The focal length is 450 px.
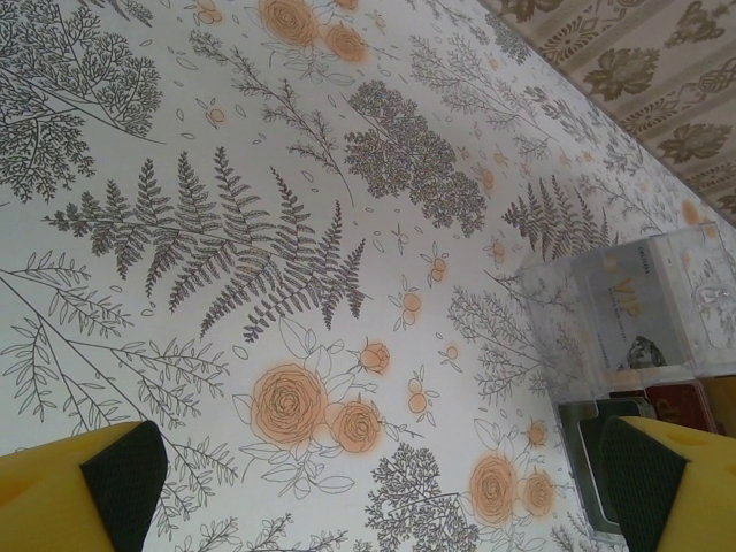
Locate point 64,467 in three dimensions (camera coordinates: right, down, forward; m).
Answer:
(-0.049, 0.030, 0.070)

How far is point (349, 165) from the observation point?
284 millimetres

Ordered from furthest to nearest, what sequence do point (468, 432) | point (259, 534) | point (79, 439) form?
point (468, 432) → point (259, 534) → point (79, 439)

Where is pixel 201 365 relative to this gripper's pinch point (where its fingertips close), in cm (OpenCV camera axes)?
(-8.2, 0.7, 11.7)

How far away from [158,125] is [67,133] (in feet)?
0.132

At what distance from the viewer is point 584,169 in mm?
428

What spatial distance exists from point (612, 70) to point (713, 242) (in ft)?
0.766

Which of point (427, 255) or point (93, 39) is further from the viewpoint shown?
point (427, 255)

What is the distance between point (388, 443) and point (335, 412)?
0.038 meters

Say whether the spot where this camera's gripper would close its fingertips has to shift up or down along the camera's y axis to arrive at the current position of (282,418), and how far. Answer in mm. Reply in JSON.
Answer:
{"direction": "down", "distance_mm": 37}

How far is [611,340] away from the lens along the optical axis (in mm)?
320

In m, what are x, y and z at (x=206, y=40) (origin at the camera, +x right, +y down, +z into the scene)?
(-0.095, -0.135, 0.254)

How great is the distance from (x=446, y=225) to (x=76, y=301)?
223 millimetres

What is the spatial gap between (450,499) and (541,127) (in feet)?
1.061

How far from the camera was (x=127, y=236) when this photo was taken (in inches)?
8.19

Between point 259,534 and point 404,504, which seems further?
point 404,504

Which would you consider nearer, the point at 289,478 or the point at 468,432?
the point at 289,478

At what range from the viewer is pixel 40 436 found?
17.4cm

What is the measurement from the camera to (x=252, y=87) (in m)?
0.262

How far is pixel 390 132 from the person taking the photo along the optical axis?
12.17 inches

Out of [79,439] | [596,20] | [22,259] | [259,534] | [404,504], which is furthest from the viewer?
[596,20]

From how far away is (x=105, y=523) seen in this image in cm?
7.5

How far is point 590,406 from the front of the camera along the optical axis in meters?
0.308

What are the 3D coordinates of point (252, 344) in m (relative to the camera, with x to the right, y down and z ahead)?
(-0.060, 0.034, 0.226)

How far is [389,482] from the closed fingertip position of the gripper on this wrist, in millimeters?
172

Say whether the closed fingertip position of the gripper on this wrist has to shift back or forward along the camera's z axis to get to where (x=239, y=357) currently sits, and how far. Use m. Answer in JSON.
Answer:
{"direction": "forward", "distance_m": 0.128}
